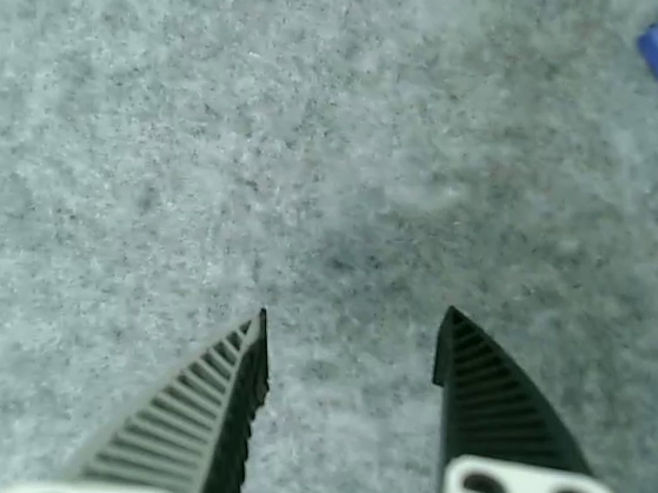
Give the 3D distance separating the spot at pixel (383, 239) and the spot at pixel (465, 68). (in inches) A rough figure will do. 2 inches.
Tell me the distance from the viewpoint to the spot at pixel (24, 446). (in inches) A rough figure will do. 6 inches.
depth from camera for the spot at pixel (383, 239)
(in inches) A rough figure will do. 6 inches.
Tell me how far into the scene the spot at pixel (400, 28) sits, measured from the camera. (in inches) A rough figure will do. 6 inches.
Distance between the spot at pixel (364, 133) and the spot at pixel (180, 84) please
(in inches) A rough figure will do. 2 inches.
